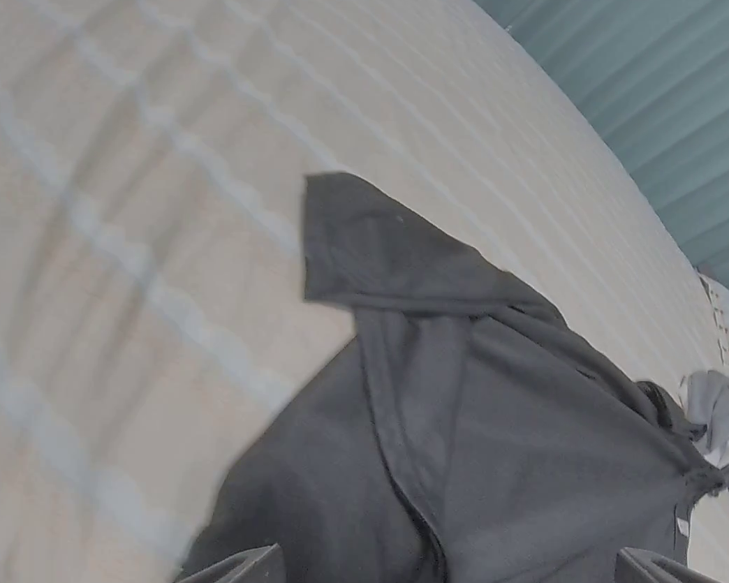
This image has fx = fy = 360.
Of the two, the point at <326, 170> and the point at <401, 558>, which one is farther back? The point at <326, 170>.
Find the distance between the point at <550, 539> and the camera. Measure in inches. Around 7.0 inches.
distance from the point at <528, 549> to the point at <659, 223> (inches)? Around 49.6 inches.
Estimate how far the point at <550, 539> lies from the point at <401, 558> in the physical scene. Measure in inches. Around 4.6 inches.
In three-dimensional space, how far apart are the point at <326, 170> and the point at <142, 205> (inches)? Around 4.8 inches.
